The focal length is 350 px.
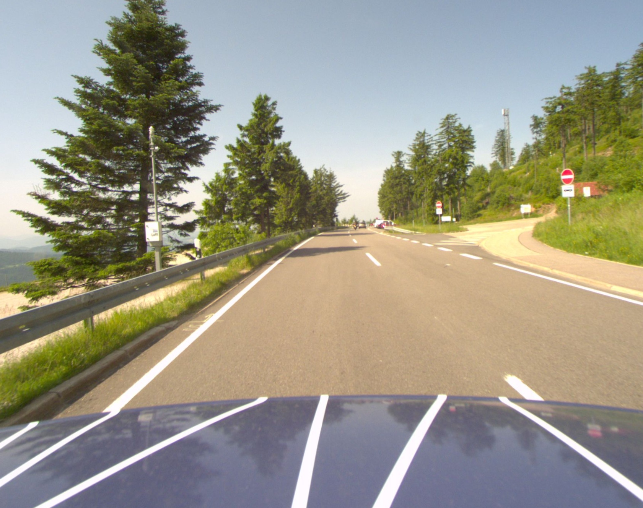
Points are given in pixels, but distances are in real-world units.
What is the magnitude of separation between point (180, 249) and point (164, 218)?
9.63ft

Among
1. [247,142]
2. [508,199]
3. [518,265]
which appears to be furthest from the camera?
[508,199]

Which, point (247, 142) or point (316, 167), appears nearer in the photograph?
point (247, 142)

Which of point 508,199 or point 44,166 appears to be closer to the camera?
point 44,166

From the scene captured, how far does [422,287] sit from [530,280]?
2819mm

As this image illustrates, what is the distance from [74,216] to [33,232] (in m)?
1.30

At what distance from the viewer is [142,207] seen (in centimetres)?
1423

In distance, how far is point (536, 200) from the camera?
59482mm

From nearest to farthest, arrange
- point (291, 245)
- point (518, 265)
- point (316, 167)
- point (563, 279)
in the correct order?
point (563, 279)
point (518, 265)
point (291, 245)
point (316, 167)

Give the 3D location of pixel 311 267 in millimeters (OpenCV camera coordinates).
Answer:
(-372, 445, 12280)

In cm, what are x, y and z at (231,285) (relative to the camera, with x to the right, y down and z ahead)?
(-236, 80, 923)

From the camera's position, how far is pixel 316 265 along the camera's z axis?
42.0 feet

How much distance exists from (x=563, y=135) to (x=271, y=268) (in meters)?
68.8

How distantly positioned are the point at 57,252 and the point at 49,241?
6.33ft

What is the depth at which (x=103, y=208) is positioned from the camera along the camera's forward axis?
49.1 feet

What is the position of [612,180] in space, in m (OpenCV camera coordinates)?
(16.29, -4.11, 19.03)

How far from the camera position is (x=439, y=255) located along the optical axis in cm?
1476

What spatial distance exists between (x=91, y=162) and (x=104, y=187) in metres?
1.04

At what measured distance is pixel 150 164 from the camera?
39.5 ft

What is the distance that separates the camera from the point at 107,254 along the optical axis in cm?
1326

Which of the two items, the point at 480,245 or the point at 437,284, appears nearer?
the point at 437,284

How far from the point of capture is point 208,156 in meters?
14.8

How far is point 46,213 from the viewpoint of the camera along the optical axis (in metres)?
12.0
